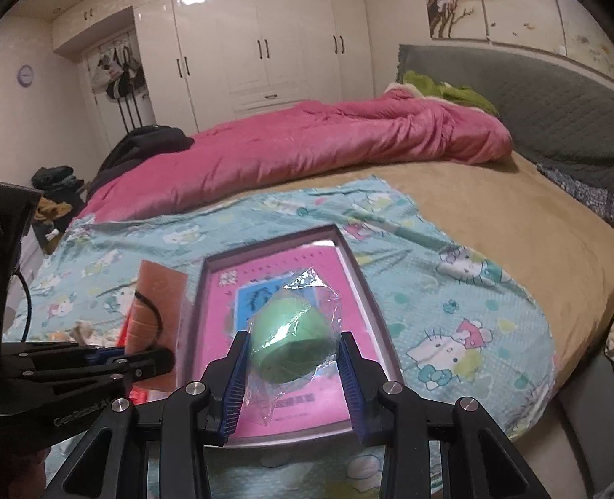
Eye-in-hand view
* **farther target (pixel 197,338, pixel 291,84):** pixel 291,84
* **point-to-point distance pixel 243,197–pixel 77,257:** 50 cm
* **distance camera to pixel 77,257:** 51 cm
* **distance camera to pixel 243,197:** 60 cm
